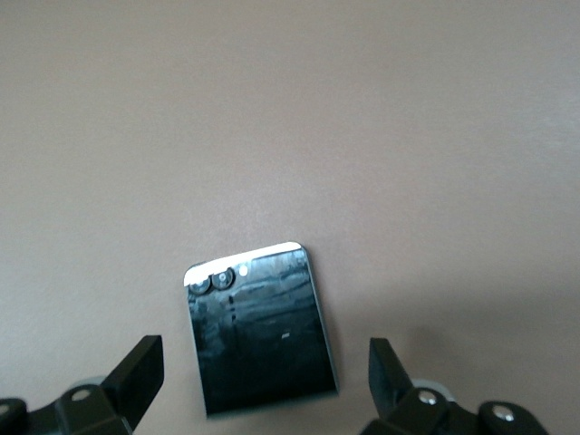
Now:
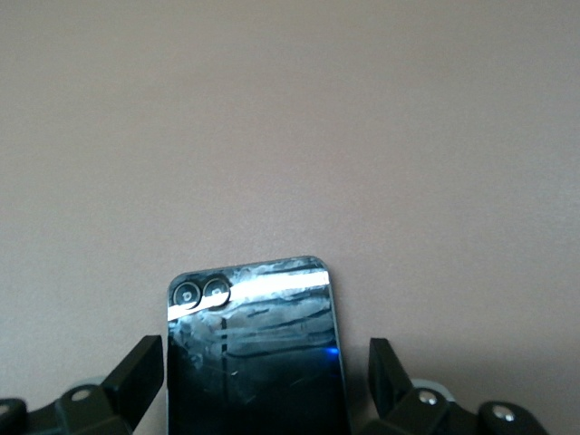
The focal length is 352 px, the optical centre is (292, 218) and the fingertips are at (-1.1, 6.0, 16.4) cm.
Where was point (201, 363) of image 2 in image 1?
[218, 330]
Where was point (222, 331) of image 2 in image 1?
[230, 305]
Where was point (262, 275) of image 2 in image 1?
[255, 260]
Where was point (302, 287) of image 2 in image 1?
[287, 266]
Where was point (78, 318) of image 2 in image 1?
[114, 306]
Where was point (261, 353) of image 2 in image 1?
[261, 318]
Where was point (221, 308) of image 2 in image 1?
[228, 288]
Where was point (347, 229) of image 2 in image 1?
[319, 215]
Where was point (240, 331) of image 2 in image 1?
[244, 304]
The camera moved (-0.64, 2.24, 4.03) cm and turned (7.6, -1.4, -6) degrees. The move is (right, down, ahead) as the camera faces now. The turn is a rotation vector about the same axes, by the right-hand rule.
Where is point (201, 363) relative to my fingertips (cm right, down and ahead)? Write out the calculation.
Same point in image 1: (218, 330)
Lens distortion: small, but the point shifts too little to triangulate reliably
Depth by eye ~ 14.4 cm
Right of the camera = (x - centre x) * depth / focal length = (201 - 292) * 14.4 / 352 = -3.7 cm
Down from the camera = (y - centre y) * depth / focal length = (363 - 218) * 14.4 / 352 = 5.9 cm
From the fingertips = (right, down, depth) - fingertips = (-3.7, 5.9, 14.4) - (-1.1, 6.0, 16.4) = (-2.6, -0.1, -2.0) cm
Would the fingertips close on that exact spot? maybe
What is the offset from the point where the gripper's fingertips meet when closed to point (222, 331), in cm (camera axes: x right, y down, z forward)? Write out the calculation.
Same point in image 1: (230, 305)
Lens distortion: small
With the camera's turn undone = (230, 305) rotated by (-7.6, 1.4, 6) degrees = (225, 349)
Disparity in y = 349 - 331 = 18 px
Pixels from centre = 349 - 218 = 131 px
Depth = (focal length * move down - pixels from centre * move ahead) / disparity = (352 * 2.24 - 131 * 4.03) / 18 = (788.48 - 527.93) / 18 = 260.55 / 18 = 14.5 cm
Right of the camera = (x - centre x) * depth / focal length = (222 - 292) * 14.5 / 352 = -2.9 cm
Down from the camera = (y - centre y) * depth / focal length = (331 - 218) * 14.5 / 352 = 4.7 cm
From the fingertips = (right, down, depth) - fingertips = (-2.9, 4.7, 14.5) - (-1.1, 6.0, 16.4) = (-1.8, -1.3, -1.9) cm
Would the fingertips close on that exact spot? maybe
